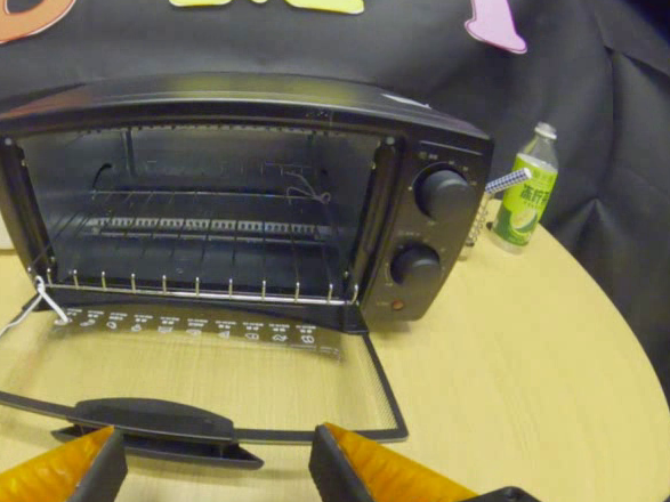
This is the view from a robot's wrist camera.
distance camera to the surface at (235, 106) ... 17.7 centimeters
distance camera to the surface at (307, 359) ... 26.4 centimeters
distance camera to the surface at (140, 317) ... 26.3 centimeters
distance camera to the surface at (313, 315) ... 28.5 centimeters
